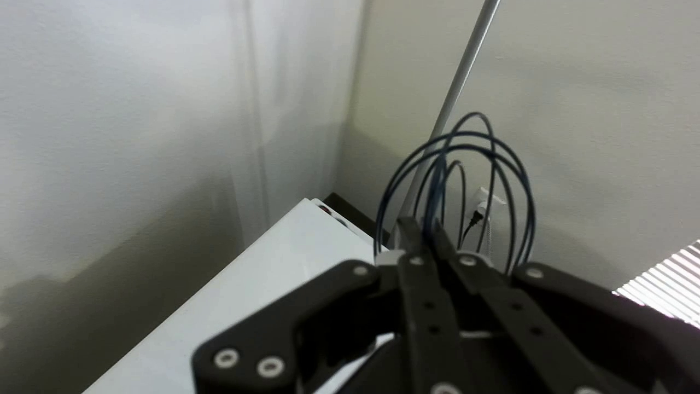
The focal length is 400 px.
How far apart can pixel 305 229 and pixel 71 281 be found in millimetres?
392

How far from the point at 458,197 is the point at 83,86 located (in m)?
0.820

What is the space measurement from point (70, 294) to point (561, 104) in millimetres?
914

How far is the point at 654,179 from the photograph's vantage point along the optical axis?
70.1 centimetres

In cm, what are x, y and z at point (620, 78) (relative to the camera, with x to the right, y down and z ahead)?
(43.8, -19.4, 64.9)

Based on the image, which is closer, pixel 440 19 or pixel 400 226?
pixel 400 226

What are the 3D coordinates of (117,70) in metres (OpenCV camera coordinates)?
(-0.295, -0.163, 0.511)

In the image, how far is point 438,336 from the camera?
86 millimetres

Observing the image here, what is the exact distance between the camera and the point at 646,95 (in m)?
0.639

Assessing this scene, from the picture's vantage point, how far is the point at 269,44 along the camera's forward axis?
0.703 meters

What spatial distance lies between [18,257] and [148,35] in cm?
35.3

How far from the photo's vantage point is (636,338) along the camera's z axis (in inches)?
3.82

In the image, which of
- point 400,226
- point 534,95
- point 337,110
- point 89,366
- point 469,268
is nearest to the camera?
point 469,268

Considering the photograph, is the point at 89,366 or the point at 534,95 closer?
the point at 534,95

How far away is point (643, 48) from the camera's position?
0.607 meters

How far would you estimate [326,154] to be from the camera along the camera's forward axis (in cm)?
116.6

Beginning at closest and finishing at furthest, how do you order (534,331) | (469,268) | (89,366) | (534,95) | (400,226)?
(534,331) < (469,268) < (400,226) < (534,95) < (89,366)

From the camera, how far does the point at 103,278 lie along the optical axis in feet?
2.343

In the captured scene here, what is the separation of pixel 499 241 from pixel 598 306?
0.964 meters

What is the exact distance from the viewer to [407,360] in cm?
8.2

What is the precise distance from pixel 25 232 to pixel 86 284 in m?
0.180

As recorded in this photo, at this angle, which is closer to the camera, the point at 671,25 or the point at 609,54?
the point at 671,25

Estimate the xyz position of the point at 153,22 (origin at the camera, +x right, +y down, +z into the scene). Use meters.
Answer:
(-0.249, -0.225, 0.510)
